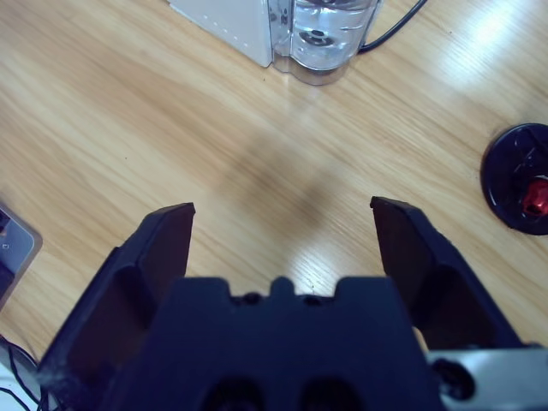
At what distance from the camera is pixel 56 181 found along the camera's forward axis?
0.834 ft

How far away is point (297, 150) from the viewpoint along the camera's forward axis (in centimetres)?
25.3

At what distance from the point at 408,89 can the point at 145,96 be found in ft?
0.873

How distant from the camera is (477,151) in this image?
0.251 metres

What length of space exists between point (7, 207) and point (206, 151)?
21.6 cm

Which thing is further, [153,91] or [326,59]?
[153,91]

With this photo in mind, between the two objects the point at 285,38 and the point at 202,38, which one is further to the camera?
the point at 202,38

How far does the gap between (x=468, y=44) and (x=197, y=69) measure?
0.921 ft

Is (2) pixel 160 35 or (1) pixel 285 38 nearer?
(1) pixel 285 38

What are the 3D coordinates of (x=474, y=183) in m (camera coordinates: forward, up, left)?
(0.250, 0.033, -0.191)

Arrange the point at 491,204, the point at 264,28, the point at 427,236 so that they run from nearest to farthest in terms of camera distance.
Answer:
the point at 427,236 → the point at 264,28 → the point at 491,204

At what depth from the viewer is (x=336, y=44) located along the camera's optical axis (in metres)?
0.202

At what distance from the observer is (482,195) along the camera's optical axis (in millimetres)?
249

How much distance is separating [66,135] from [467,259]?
0.421 metres

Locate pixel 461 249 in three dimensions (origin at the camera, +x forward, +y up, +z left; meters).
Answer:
(0.247, -0.032, -0.175)

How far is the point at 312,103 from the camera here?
25.6cm

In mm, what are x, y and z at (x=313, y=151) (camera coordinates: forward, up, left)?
(253, 65, -32)

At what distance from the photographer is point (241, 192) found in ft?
0.827

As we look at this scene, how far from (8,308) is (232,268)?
0.236 metres

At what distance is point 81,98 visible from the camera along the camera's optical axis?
25.8 centimetres

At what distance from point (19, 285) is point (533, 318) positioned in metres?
0.516

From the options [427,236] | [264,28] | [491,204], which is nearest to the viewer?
[427,236]

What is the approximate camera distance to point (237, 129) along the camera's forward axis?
25.5cm
